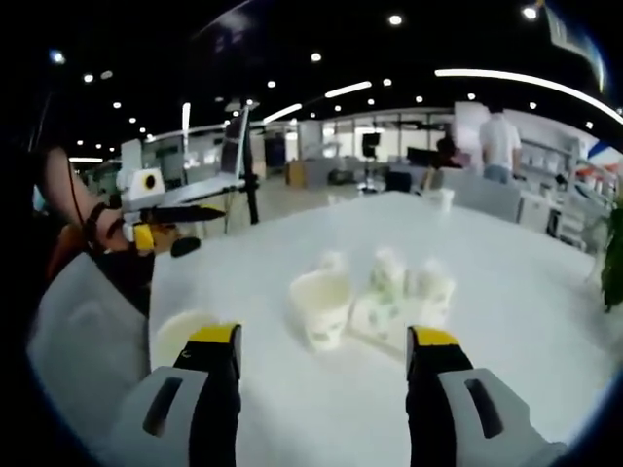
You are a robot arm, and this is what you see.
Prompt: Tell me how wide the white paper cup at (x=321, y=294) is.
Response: I'd estimate 5.8 cm.

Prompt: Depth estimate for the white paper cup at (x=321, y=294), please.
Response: The white paper cup at (x=321, y=294) sits about 22.3 cm away.

